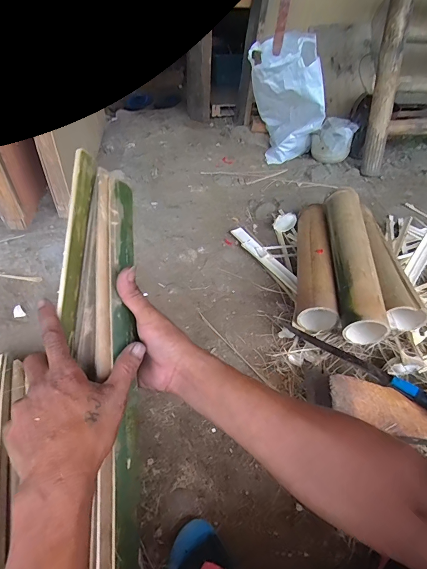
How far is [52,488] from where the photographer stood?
239 mm

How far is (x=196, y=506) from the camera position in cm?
60.1

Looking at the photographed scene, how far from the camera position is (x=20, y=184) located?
88.5 centimetres

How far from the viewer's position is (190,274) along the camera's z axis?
3.354ft

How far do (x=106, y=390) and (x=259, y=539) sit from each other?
1.587ft

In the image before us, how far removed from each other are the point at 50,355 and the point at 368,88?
1.688 metres

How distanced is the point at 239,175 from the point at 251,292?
640mm

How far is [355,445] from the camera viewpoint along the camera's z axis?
28.8 centimetres

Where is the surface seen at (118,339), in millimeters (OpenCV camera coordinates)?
(-95, 55, 339)

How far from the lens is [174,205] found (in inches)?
48.28

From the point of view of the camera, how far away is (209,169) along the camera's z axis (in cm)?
142.4

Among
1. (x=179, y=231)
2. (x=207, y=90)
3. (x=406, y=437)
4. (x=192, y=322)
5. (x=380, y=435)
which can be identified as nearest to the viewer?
(x=380, y=435)

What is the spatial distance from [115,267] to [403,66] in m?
1.950

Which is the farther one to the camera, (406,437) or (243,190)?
(243,190)

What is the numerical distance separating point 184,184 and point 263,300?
0.624 metres

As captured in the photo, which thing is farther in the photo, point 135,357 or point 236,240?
point 236,240

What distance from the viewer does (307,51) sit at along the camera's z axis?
3.837ft

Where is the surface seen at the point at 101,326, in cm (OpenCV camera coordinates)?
(-11.4, 4.3, 34.5)

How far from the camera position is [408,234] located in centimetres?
118.1

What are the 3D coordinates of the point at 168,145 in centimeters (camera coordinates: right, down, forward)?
(-19.9, -61.6, 149.9)

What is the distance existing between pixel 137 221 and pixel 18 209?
1.123 feet

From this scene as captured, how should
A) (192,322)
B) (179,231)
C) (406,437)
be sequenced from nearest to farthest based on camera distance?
(406,437)
(192,322)
(179,231)

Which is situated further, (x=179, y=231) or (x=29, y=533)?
(x=179, y=231)
